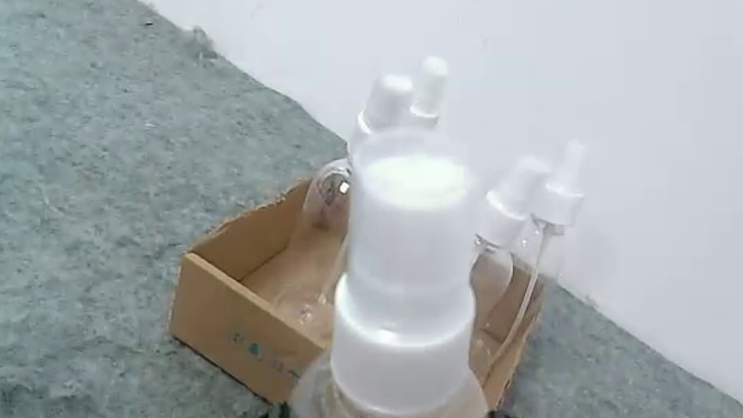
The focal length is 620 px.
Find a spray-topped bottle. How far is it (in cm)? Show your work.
Position in the image: (538, 247)
Edges: (507, 346), (574, 140)
Apparent size = √((574 − 507)² + (346 − 140)²) = 217 px
Real size ≈ 12.1 cm
Depth = focal length × real size / apparent size = 620 × 12.1 / 217 = 34.6 cm
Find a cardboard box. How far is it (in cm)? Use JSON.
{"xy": [219, 320], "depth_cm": 28.7}
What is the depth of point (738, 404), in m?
0.461
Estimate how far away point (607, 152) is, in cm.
44.7
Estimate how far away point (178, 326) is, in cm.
30.1
